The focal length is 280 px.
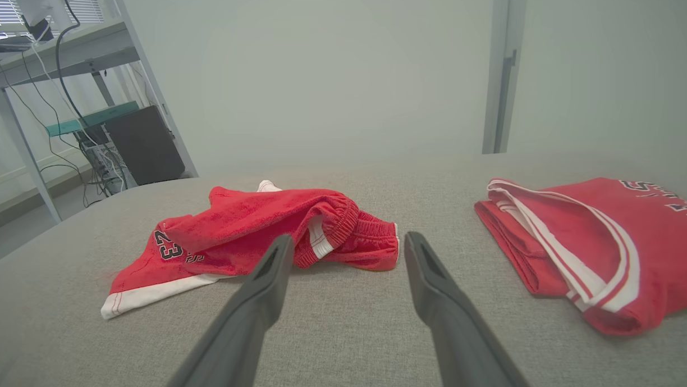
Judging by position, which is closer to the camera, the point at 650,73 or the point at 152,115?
the point at 650,73

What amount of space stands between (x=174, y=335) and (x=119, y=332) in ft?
0.216

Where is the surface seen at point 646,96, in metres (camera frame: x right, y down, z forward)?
(0.728, -0.236, 0.644)

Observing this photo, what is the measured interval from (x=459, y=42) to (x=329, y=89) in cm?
34.3

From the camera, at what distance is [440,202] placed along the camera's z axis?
0.344m

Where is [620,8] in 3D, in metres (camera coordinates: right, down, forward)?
(0.596, -0.401, 0.585)

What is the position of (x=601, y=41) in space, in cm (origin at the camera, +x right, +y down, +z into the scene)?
(58.1, -34.4, 61.8)

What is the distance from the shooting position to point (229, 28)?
773 mm

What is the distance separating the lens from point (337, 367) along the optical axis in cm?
19.2

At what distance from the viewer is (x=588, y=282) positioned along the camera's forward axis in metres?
0.192

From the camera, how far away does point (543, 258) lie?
230 millimetres

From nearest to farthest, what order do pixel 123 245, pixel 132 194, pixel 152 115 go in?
pixel 123 245 < pixel 132 194 < pixel 152 115

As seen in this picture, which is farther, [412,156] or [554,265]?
[412,156]

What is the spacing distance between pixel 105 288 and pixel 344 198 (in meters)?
0.298

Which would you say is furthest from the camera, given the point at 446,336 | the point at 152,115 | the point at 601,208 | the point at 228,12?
the point at 152,115

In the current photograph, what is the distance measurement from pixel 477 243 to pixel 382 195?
0.145 metres

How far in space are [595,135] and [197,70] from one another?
43.79 inches

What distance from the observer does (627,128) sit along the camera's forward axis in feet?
2.239

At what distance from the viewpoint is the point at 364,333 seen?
208mm

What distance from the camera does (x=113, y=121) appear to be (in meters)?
1.443

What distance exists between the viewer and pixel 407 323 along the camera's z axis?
0.209 meters

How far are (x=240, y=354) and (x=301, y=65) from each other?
0.820 metres
